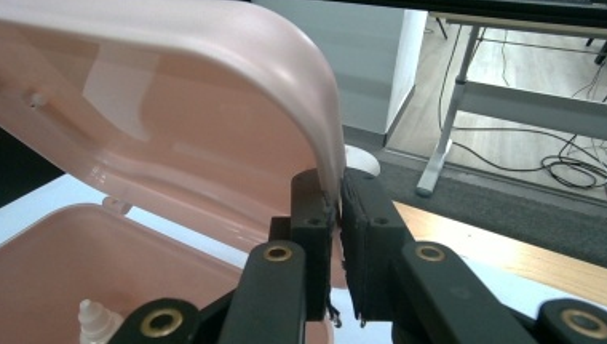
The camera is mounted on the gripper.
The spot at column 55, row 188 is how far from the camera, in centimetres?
around 46.7 centimetres
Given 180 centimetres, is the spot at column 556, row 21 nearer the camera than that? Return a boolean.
true
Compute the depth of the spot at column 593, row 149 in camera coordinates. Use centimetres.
around 181.2 centimetres
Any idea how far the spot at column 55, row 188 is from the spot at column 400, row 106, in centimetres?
around 180.4 centimetres
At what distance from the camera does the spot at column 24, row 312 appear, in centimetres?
around 24.4 centimetres
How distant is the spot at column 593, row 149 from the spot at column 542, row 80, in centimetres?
around 81.5 centimetres
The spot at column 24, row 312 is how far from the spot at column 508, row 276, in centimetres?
around 43.2 centimetres
